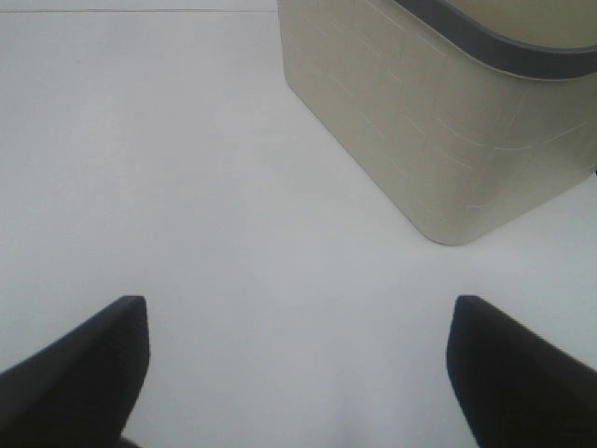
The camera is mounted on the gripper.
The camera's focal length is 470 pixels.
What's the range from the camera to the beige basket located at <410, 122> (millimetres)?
I'd estimate 362 mm.
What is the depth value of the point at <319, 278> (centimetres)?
Around 39.7 cm.
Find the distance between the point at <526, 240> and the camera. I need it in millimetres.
Somewhere near 422 mm.
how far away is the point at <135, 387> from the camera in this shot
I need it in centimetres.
The camera is 11.1 cm from the point at <135, 387>.
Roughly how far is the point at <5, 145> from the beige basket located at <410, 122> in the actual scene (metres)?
That's roughly 0.420 m.
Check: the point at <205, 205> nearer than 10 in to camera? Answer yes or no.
no
